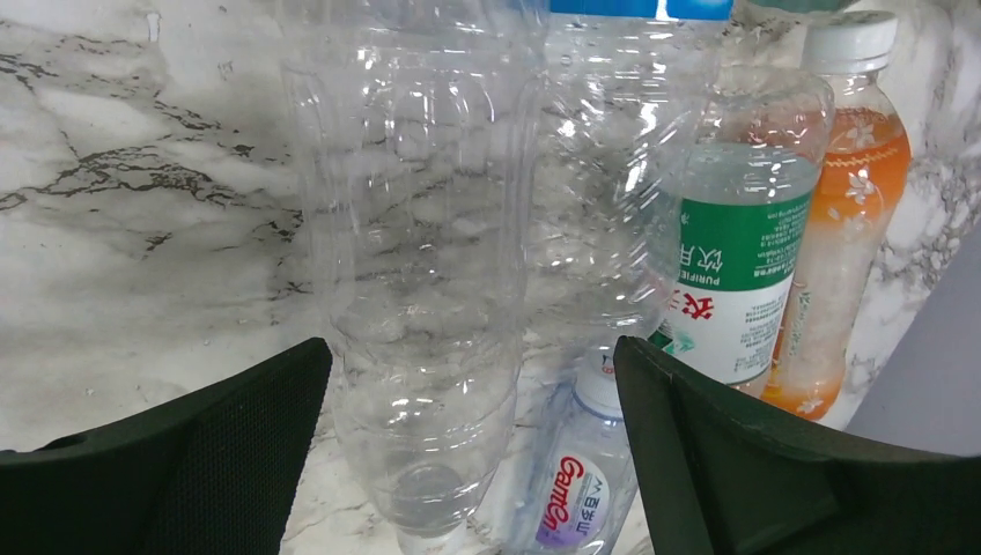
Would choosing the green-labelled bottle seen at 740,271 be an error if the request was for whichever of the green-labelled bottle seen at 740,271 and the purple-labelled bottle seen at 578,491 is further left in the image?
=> Yes.
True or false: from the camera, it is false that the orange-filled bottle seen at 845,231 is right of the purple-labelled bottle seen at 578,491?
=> False.
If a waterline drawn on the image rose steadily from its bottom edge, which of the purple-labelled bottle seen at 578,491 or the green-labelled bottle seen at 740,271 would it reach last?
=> The green-labelled bottle.
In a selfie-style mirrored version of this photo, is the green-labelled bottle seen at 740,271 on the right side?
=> No.
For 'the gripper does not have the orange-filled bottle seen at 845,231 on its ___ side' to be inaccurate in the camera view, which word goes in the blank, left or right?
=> Right.
